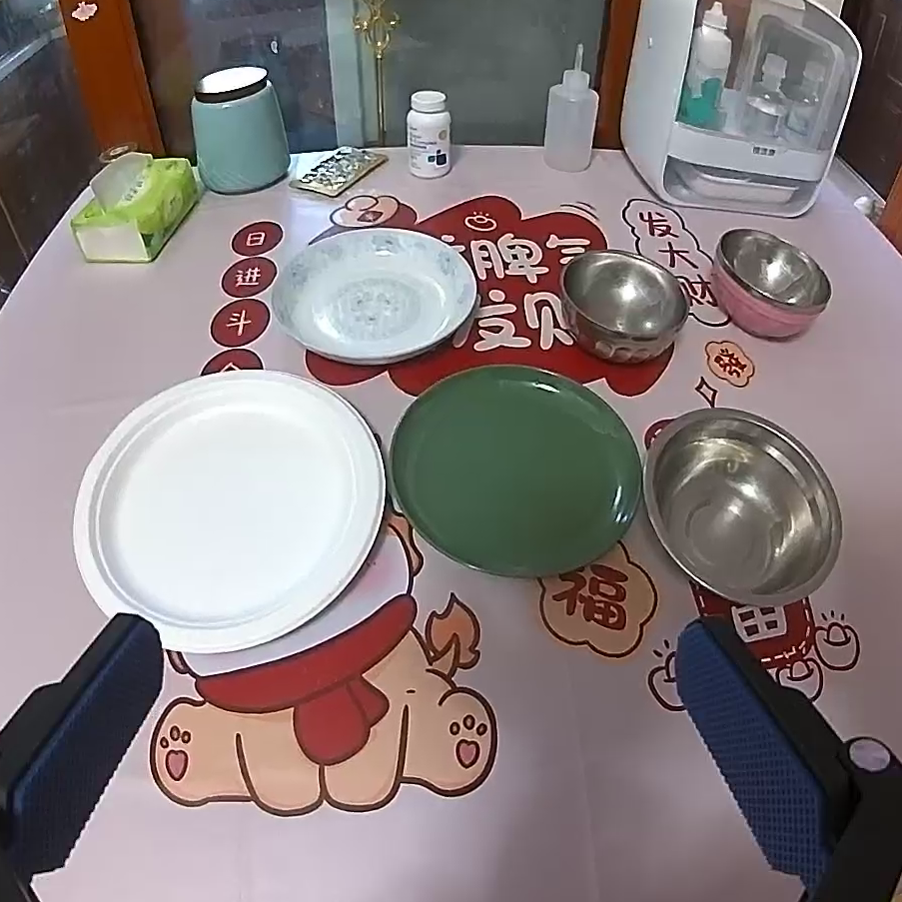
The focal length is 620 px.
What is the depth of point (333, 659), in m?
0.359
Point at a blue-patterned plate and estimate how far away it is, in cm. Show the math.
Location: (375, 294)
Endpoints: (273, 297), (477, 297)
Apparent size = 477 - 273 = 204 px
Actual size ≈ 18.0 cm
Depth = focal length · actual size / apparent size = 620 · 18.0 / 204 = 54.7 cm
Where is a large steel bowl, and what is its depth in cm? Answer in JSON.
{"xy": [744, 506], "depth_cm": 40.8}
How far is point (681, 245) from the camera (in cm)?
61.1
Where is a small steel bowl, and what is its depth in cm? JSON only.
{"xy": [624, 304], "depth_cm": 49.9}
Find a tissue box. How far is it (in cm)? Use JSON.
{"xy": [138, 209], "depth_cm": 57.6}
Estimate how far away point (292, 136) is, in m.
0.755
